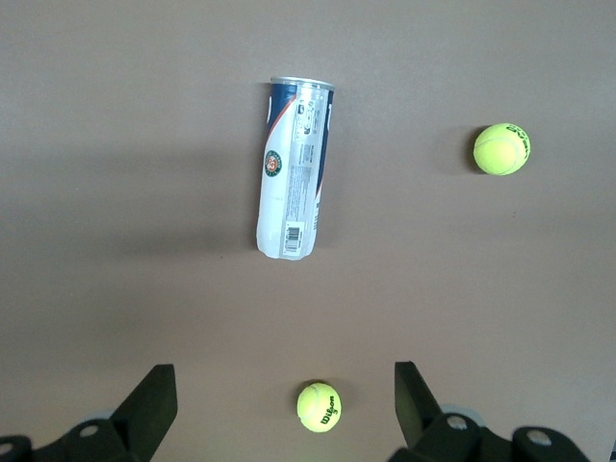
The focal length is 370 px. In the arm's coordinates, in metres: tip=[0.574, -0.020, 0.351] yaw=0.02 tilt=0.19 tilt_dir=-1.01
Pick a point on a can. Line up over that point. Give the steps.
Can: pixel (300, 101)
Where the gripper would land: (274, 215)
Error right in the image ≈ 0.034 m
Error up in the image ≈ 0.128 m
Image right, in the arm's axes = (cos(yaw), sin(yaw)) = (cos(0.02), sin(0.02)) = (1.000, 0.020)
Image up, in the arm's axes = (-sin(yaw), cos(yaw)) = (-0.020, 1.000)
Move = error right * image right + error up * image up = 0.034 * (1.000, 0.020) + 0.128 * (-0.020, 1.000) = (0.031, 0.129) m
New position = tip + move = (0.574, -0.020) + (0.031, 0.129) = (0.605, 0.109) m
Distance to move = sqrt(0.031^2 + 0.129^2) = 0.133 m
Lined up before the move (within 0.02 m)? 0.133 >= 0.02, so no
